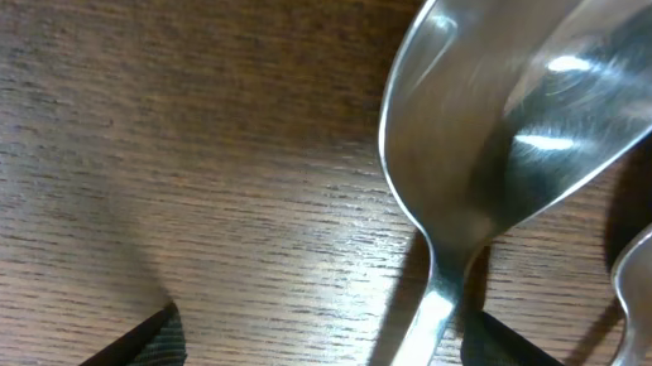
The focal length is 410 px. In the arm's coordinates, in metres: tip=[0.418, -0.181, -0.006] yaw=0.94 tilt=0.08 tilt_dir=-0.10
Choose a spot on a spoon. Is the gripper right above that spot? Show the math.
Spoon: at (562, 47)
Going straight down, the gripper lands at: (317, 324)
Gap right in the picture ≈ 0.038 m
Gap up in the picture ≈ 0.064 m
Picture right, in the arm's axes = (cos(yaw), sin(yaw)) = (cos(0.94), sin(0.94)) = (0.590, 0.808)
Picture up, in the arm's axes = (-sin(yaw), cos(yaw)) = (-0.808, 0.590)
Move = gap right × picture right + gap up × picture up = 0.038 × (0.590, 0.808) + 0.064 × (-0.808, 0.590) = (-0.029, 0.068) m
New position = tip + move = (0.418, -0.181) + (-0.029, 0.068) = (0.389, -0.113) m
Distance to move = √((-0.029)² + 0.068²) = 0.074 m
Lined up (within 0.02 m)? 0.074 ≥ 0.02, so no
